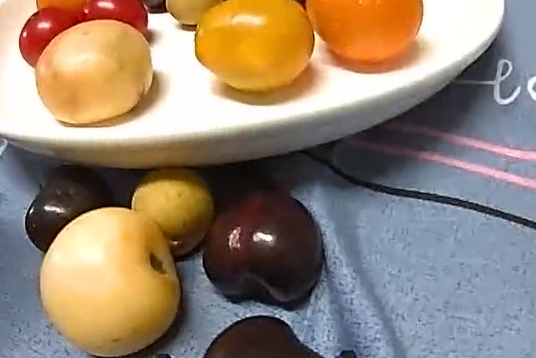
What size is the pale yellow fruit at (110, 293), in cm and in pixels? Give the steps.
True size ~ 3.8 cm
Opposite edges: (87, 212), (129, 356)
Size in pixels = sqrt((129 - 87)**2 + (356 - 212)**2) = 150 px
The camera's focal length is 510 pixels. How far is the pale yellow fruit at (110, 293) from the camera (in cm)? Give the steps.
Distance = focal length * true size / size in pixels = 510 * 3.8 / 150 = 12.9 cm
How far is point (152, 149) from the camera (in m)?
0.135
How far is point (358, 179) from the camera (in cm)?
16.6
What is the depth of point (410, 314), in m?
0.130
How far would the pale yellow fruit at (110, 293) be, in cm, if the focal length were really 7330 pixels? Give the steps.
Distance = focal length * true size / size in pixels = 7330 * 3.8 / 150 = 185.7 cm
